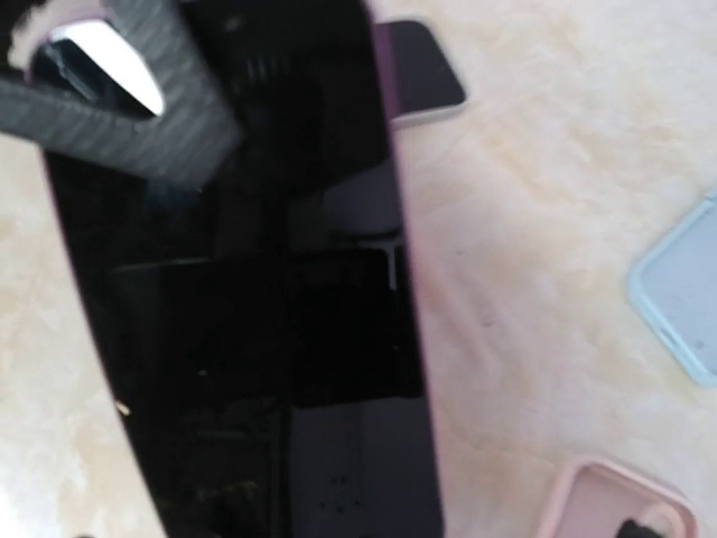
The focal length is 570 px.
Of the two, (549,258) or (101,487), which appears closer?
(101,487)

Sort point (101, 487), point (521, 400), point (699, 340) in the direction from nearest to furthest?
point (101, 487)
point (521, 400)
point (699, 340)

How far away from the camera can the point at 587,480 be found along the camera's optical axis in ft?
0.768

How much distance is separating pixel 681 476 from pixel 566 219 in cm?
14.1

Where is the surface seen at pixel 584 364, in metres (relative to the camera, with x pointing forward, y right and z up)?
(0.256, 0.109, -0.045)

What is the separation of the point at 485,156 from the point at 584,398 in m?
0.133

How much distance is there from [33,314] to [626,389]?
0.273 metres

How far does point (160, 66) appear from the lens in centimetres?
9.3

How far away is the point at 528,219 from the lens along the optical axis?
0.932 feet

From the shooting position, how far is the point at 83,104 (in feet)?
0.303

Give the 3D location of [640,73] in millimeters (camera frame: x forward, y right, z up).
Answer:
(347, 192, 131)

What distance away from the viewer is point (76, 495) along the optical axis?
20.2cm

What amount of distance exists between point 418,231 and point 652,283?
12.8 cm

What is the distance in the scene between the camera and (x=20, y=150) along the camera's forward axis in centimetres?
25.7

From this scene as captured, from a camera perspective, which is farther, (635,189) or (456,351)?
(635,189)

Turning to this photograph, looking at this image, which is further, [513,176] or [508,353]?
[513,176]

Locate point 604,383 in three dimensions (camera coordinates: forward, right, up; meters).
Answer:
(0.254, 0.119, -0.054)

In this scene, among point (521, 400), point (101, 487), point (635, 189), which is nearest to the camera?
point (101, 487)

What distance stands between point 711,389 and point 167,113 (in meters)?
0.287

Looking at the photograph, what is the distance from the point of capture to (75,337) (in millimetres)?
227

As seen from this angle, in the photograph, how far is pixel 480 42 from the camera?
1.087ft

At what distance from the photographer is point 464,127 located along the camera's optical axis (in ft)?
0.990

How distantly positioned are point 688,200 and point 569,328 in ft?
0.418
